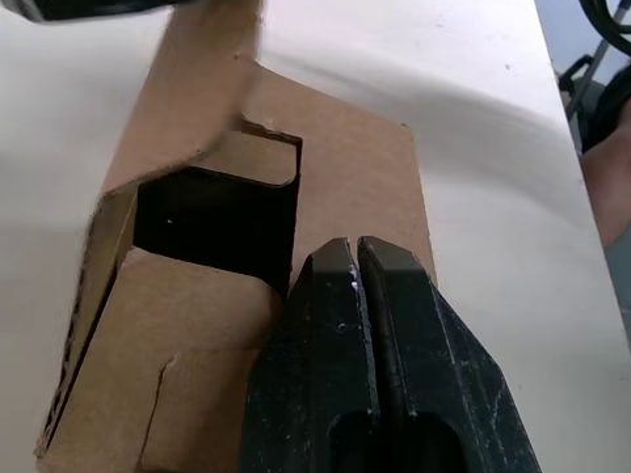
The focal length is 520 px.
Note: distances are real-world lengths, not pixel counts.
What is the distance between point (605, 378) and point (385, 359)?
17.5cm

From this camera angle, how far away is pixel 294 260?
0.345 ft

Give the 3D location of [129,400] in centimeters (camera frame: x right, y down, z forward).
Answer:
(-2.9, 2.6, 8.2)

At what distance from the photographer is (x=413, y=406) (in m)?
0.058

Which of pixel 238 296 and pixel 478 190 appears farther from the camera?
pixel 478 190

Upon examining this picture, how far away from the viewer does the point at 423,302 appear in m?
0.072

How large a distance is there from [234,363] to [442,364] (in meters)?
0.040

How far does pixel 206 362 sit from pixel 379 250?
3.5cm

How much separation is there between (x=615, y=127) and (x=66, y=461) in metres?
1.002

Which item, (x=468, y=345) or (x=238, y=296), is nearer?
(x=468, y=345)

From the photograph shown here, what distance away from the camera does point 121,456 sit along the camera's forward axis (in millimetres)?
77

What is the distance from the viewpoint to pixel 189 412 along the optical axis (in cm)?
8.2

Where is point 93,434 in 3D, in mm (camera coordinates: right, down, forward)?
(-33, 29, 78)

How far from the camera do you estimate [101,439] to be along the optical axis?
0.078 m

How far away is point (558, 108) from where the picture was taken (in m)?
0.336

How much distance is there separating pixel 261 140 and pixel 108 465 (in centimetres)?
7.7

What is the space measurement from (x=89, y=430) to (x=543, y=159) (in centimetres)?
27.7

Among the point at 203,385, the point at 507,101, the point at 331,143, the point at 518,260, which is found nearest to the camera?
the point at 203,385

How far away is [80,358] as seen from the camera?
3.36 inches

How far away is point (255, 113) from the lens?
0.130 meters

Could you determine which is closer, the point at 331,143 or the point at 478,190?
the point at 331,143

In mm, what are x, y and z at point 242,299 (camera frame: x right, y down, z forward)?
(-14, 12, 98)

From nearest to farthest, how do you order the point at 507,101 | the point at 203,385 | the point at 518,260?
the point at 203,385, the point at 518,260, the point at 507,101
